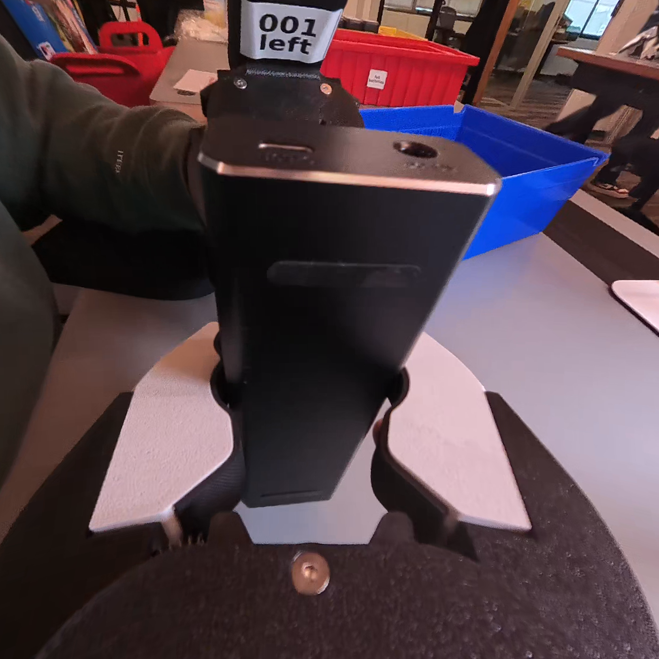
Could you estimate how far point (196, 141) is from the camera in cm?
14.5

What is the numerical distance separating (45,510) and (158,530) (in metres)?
0.022

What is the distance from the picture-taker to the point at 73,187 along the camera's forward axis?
277mm

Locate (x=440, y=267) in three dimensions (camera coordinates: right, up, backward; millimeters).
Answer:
(21, 12, -64)

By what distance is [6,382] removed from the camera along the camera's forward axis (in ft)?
0.611

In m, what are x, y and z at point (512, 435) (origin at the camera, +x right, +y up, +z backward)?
(0.043, -0.025, -0.079)

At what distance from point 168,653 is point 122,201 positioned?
32.4cm

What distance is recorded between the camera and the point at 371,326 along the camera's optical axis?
7.3cm

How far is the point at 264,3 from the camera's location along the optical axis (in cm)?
12.5

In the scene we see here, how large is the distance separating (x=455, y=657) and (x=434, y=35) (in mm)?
4574

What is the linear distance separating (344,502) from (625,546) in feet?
0.541

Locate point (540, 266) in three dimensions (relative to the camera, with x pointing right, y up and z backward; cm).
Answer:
(25.3, 7.5, -41.2)

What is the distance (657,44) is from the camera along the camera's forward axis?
69.31 inches

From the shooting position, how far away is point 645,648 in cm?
4.6

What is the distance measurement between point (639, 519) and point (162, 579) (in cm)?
28.0

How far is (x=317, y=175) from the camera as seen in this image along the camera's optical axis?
0.160 feet

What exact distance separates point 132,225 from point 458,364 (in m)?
0.314

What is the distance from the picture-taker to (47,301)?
0.247 metres
